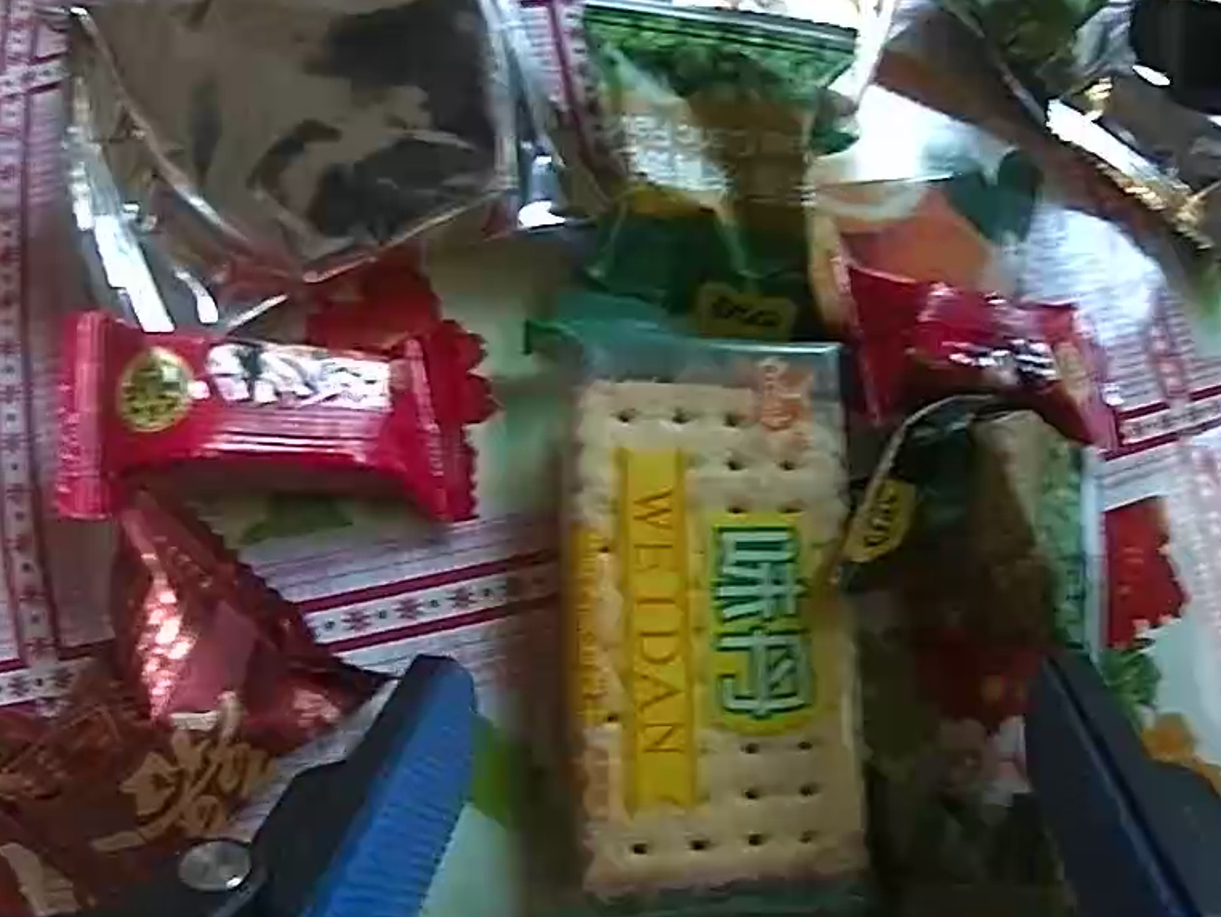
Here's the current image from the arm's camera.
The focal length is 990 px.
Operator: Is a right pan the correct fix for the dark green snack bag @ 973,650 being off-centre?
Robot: yes
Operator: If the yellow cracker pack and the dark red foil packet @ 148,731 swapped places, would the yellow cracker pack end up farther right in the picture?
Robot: no
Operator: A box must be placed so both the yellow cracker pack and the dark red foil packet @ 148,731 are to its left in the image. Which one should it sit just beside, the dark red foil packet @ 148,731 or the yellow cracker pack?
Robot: the yellow cracker pack
